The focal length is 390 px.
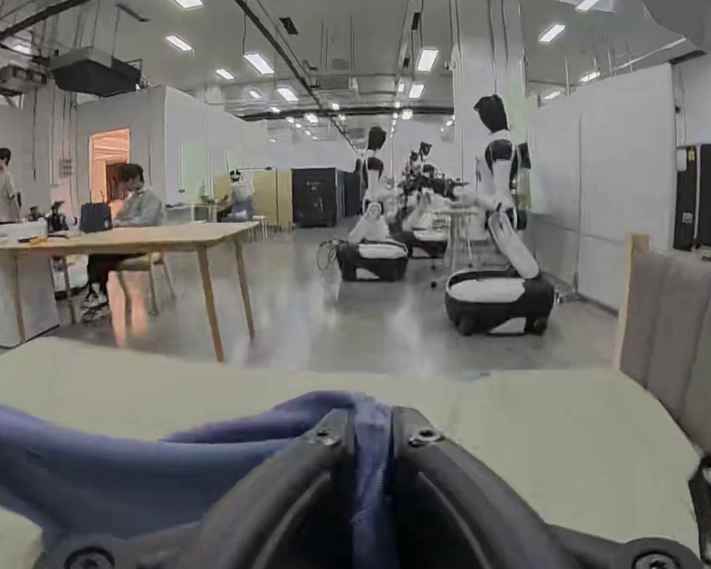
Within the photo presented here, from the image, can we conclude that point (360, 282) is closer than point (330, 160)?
Yes

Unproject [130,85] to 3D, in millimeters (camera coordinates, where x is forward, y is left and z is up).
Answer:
(5943, 4375, 3688)

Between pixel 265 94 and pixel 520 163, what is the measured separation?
730.2cm

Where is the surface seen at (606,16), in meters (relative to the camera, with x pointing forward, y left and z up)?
(5.488, -5.159, 5.425)

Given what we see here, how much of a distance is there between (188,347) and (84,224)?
44.71 inches

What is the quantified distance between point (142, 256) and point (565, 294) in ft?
11.681

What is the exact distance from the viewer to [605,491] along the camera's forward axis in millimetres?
494

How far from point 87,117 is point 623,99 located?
8.767 m

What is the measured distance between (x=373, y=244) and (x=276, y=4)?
6239mm

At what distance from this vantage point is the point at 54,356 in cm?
105.2

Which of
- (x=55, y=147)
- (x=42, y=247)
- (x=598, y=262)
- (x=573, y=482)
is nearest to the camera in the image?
(x=573, y=482)

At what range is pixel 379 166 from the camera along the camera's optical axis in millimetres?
3549

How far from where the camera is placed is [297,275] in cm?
426.6

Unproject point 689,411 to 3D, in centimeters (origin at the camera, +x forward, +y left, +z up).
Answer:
(55.5, -66.0, -27.4)

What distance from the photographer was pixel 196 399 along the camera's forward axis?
2.890 ft

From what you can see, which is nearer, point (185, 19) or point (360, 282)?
point (360, 282)

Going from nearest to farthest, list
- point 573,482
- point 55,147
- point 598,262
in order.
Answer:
point 573,482
point 598,262
point 55,147

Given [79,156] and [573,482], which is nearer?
[573,482]

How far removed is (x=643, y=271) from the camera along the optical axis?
780 mm

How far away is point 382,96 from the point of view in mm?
7987

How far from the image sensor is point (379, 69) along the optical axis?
8.173 metres

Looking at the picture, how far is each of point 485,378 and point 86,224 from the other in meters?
2.619

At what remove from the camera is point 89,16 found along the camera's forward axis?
5.300m
